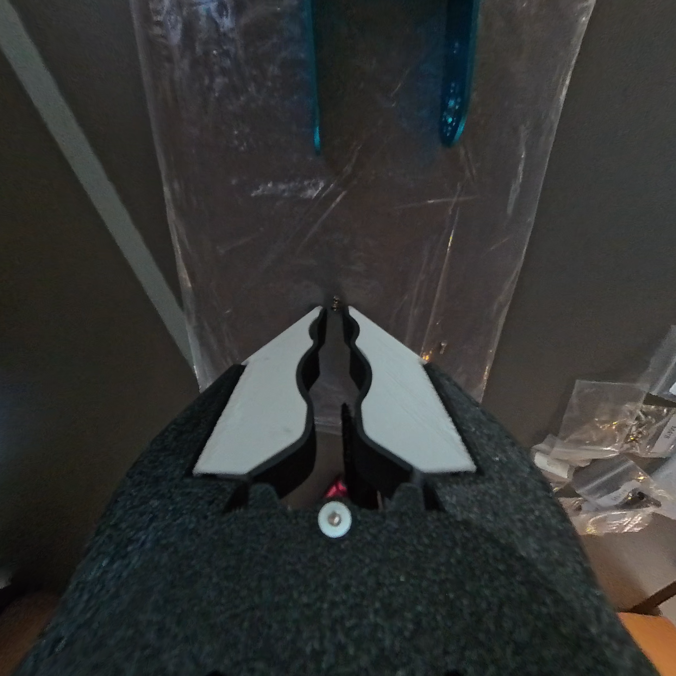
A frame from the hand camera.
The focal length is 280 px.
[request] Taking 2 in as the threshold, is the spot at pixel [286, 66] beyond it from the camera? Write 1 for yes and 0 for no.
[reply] 1
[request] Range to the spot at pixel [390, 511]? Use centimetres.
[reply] ~6 cm
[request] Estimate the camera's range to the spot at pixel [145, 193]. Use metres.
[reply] ~0.13 m
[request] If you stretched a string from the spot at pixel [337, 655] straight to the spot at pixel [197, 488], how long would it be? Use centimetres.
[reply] ~4 cm
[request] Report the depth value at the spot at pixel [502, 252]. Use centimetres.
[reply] ~14 cm
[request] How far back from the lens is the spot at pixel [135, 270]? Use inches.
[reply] ~6 in
